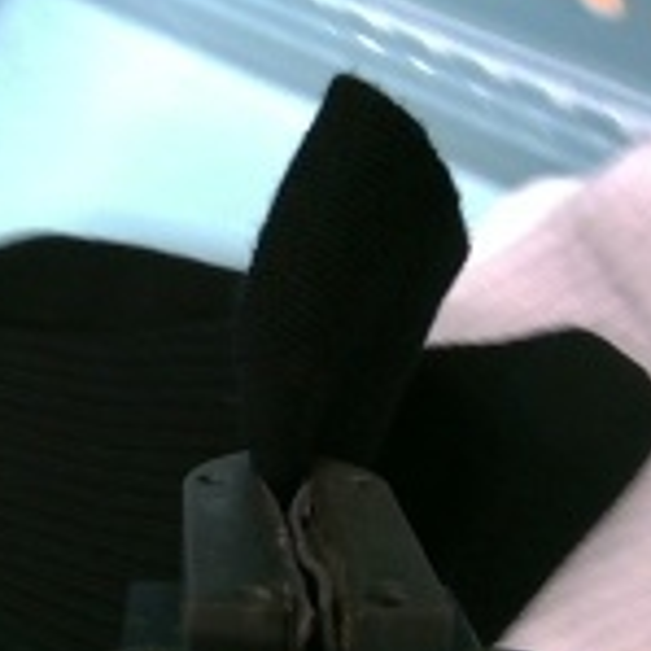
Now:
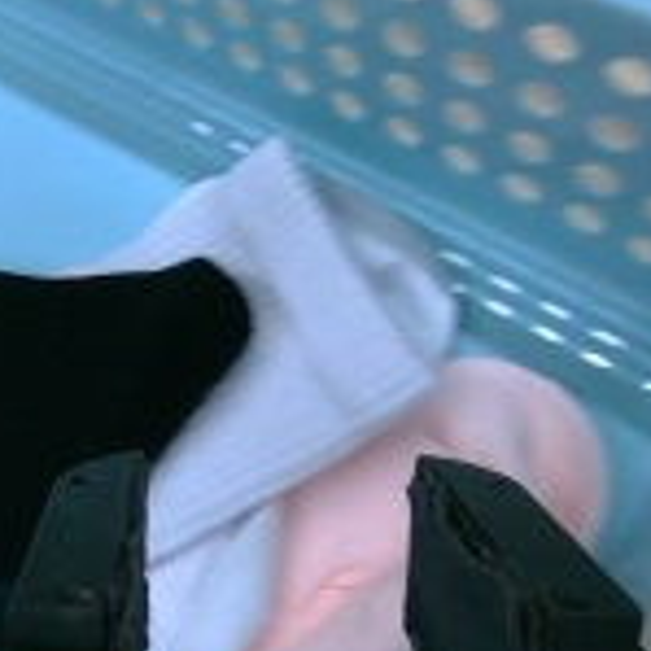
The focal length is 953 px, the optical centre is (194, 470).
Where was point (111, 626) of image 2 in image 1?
on the gripper
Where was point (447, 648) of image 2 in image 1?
on the gripper
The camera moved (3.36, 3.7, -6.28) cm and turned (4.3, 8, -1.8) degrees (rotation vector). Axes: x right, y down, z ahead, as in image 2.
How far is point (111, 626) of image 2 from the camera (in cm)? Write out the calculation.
Same point in image 1: it moves with the camera, so can't triangulate
Depth ≈ 7.5 cm
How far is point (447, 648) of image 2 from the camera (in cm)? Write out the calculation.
Same point in image 1: it moves with the camera, so can't triangulate
Depth ≈ 9.1 cm
